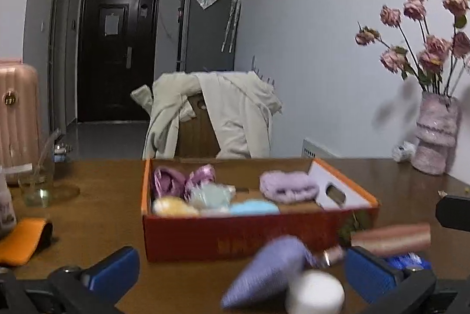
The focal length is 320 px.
Should the vase go down or up in the frame in order to reach the lilac towel at (279, 186)?
down
Seen from the wrist camera, is moving the lilac towel at (279, 186) toward the cardboard box at (171, 239) a move to the right or to the left?
left
Which way sideways should the vase move so that it sits halfway across the photo horizontally?
left
